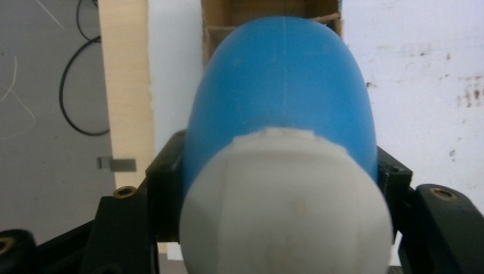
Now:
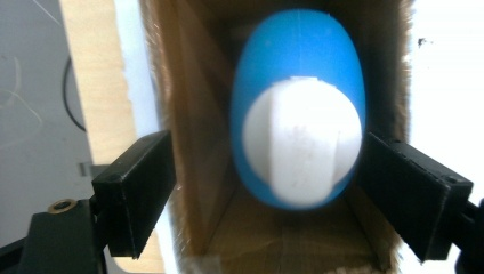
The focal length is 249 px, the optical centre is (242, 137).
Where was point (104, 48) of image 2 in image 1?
[133, 66]
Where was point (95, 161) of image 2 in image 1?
[114, 156]
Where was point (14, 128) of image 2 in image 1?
[4, 123]
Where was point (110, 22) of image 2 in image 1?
[141, 47]
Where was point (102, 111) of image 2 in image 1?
[126, 115]
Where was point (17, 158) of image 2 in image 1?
[4, 153]
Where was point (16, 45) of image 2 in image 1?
[17, 43]
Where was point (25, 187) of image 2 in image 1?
[9, 183]
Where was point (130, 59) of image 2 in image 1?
[155, 77]
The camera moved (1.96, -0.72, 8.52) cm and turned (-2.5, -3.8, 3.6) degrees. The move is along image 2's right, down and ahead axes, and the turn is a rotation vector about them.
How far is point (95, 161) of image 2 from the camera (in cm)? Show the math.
Same point in image 1: (114, 156)
Lens distortion: small
With the camera's turn undone = (114, 156) rotated by (2.5, 3.8, -3.6) degrees = (136, 152)
Disparity in x = 136 - 95 = 41 px
Pixels from centre = 136 - 242 = -106 px
Depth = (focal length * move right - pixels from centre * move ahead) / disparity = (249 * 1.96 - (-106) * 8.52) / 41 = (488.04 - (-903.12)) / 41 = 1391.16 / 41 = 33.9 cm
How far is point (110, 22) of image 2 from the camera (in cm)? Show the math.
Same point in image 1: (141, 47)
Lens distortion: small
With the camera's turn undone = (141, 47) rotated by (2.5, 3.8, -3.6) degrees = (153, 43)
Disparity in x = 153 - 110 = 43 px
Pixels from centre = 153 - 242 = -89 px
Depth = (focal length * move right - pixels from centre * move ahead) / disparity = (249 * 1.96 - (-89) * 8.52) / 43 = (488.04 - (-758.28)) / 43 = 1246.32 / 43 = 29.0 cm
